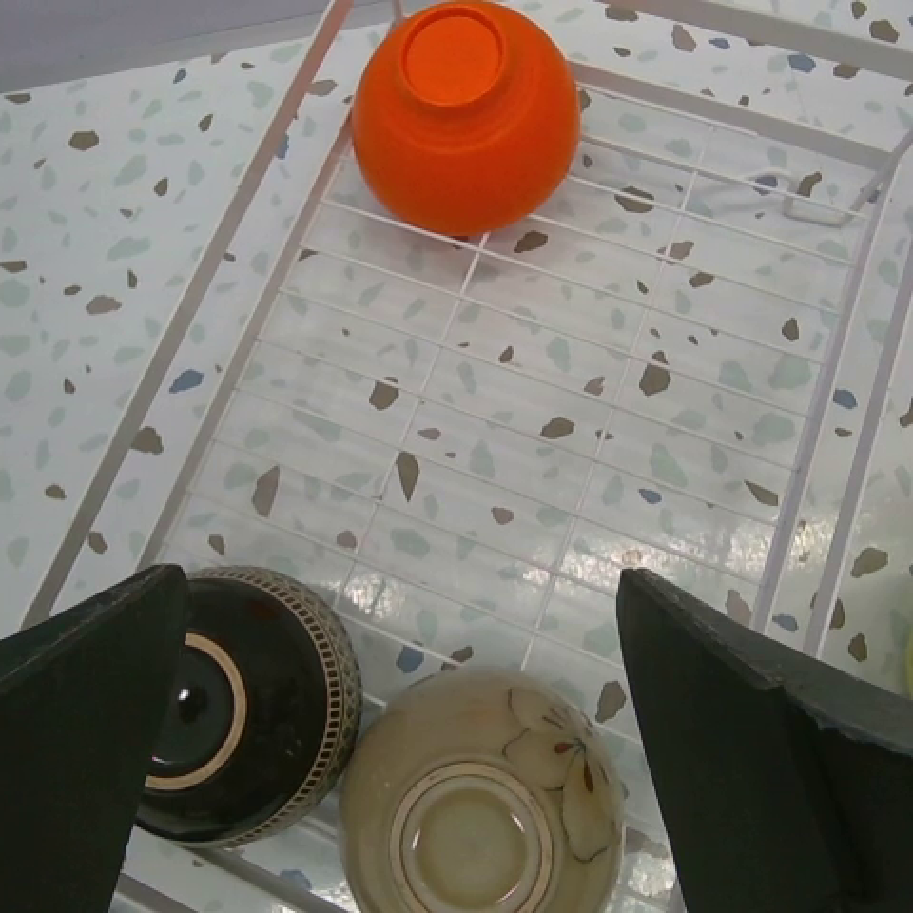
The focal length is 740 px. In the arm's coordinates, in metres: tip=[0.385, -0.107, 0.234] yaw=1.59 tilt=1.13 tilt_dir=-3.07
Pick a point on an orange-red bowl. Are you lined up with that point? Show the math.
Orange-red bowl: pixel (465, 105)
Where the gripper would land, going straight down: (471, 640)
Offset right in the picture: about 0.006 m
Offset up in the picture: about 0.212 m
Picture right, in the arm's axes = (cos(yaw), sin(yaw)) = (cos(1.59), sin(1.59)) = (-0.019, 1.000)
Picture up, in the arm's axes = (-sin(yaw), cos(yaw)) = (-1.000, -0.019)
Move = offset right * picture right + offset up * picture up = 0.006 * (-0.019, 1.000) + 0.212 * (-1.000, -0.019) = (-0.212, 0.002) m
Target = tip + move = (0.385, -0.107) + (-0.212, 0.002) = (0.173, -0.105) m
Distance to move = sqrt((-0.212)^2 + 0.002^2) = 0.212 m
Lined up (within 0.02 m)? 0.212 >= 0.02, so no
